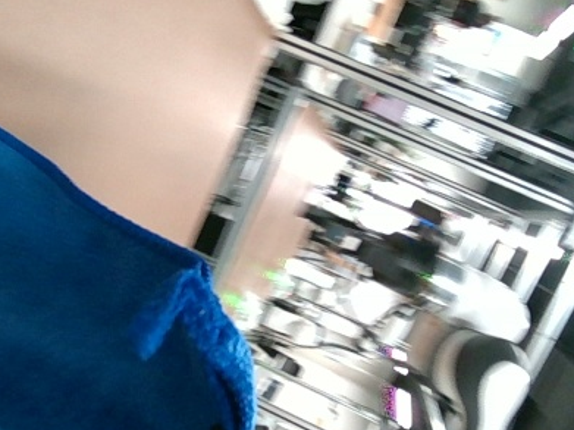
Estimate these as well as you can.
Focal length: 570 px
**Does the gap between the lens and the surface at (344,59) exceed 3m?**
Nope.

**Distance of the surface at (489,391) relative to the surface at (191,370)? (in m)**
0.52m

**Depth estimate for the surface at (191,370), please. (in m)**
About 0.16m from the camera.

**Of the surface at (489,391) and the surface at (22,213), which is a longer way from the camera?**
The surface at (489,391) is further.

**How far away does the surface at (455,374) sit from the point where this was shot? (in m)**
The camera is 0.62m from the surface at (455,374).

